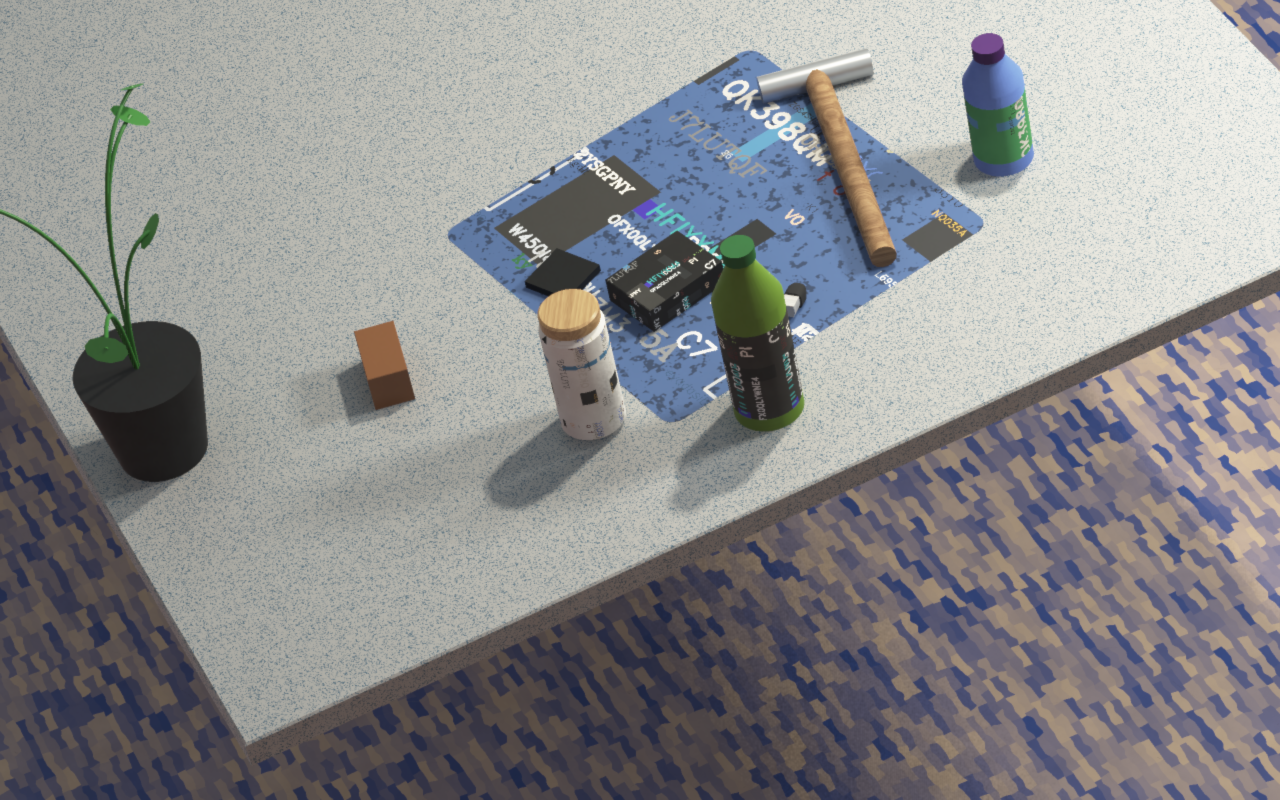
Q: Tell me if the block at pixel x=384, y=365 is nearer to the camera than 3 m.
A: no
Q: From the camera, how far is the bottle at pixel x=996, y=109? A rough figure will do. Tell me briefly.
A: I'd say 4.4 m.
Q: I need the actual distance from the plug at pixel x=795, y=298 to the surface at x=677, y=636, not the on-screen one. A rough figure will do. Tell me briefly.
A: It comes to 0.9 m.
